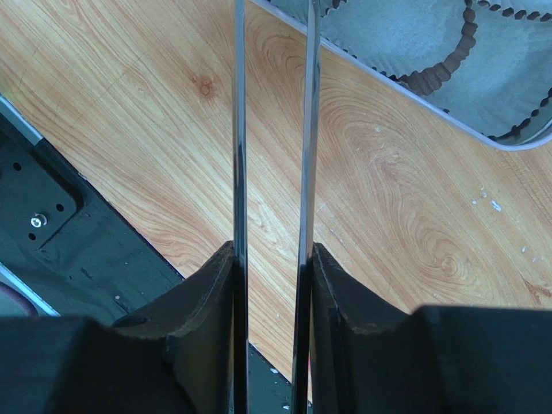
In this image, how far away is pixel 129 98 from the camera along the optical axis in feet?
0.79

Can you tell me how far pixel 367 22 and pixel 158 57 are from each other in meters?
0.13

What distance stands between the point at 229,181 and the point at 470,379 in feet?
0.76

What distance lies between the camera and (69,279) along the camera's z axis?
0.30 meters

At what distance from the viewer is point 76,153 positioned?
0.26m

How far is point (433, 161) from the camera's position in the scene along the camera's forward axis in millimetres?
231

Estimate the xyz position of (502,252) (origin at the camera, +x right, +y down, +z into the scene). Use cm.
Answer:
(15.1, 3.1, 24.9)

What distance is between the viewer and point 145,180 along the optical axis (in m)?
0.26

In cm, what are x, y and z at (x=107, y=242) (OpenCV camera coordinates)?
(-13.1, 2.8, 28.7)

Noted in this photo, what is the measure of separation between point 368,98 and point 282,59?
57 millimetres

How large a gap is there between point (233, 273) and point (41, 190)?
0.734ft

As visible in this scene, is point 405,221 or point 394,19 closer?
point 394,19

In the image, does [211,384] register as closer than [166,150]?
Yes

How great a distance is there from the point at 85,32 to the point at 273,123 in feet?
0.43

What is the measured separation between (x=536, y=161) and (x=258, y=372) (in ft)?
0.86

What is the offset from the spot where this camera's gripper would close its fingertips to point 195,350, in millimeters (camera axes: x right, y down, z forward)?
(-11, 7, -88)

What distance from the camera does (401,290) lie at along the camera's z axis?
0.887 ft

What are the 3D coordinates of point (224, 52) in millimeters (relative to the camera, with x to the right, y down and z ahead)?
(-31, -93, 222)

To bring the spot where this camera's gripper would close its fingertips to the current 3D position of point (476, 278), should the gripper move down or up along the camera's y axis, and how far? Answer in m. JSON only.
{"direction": "down", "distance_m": 0.033}

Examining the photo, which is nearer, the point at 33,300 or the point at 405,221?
the point at 405,221

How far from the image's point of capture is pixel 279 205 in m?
0.26

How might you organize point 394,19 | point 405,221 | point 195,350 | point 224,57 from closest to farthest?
point 195,350
point 394,19
point 224,57
point 405,221

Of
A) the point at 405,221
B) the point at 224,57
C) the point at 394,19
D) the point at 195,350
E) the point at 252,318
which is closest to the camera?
the point at 195,350

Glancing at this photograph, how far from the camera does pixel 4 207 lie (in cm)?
27.7

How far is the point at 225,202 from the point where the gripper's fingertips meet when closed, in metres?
0.12

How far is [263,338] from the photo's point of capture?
307 mm

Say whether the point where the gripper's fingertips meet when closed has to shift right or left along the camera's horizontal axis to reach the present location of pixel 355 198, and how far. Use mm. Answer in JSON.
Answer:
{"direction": "right", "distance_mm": 55}
